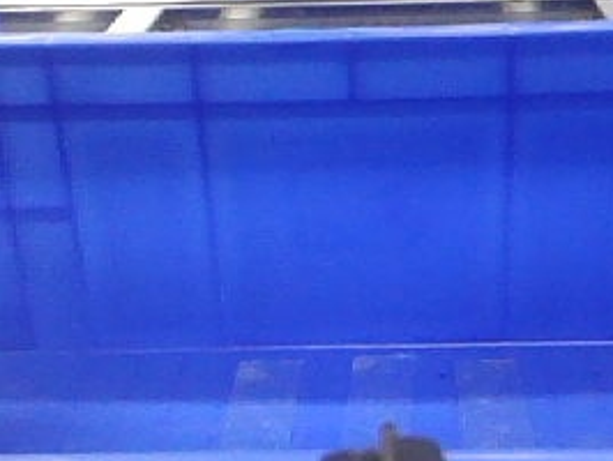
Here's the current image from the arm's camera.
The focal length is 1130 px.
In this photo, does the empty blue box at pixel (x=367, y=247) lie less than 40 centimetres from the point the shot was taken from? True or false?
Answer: False.
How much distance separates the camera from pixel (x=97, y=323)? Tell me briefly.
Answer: 56.0 centimetres from the camera.
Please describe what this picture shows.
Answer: The picture shows the inside of a blue plastic container with faint strips along its floor, a dark object partly visible at the bottom edge, and a metallic structure beyond the rim at the top.
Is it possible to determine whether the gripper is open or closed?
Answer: No, too little of the dark object at the bottom edge is visible to determine whether the gripper is open or closed.
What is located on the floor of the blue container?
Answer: Pale, translucent strips are on the floor of the blue container.
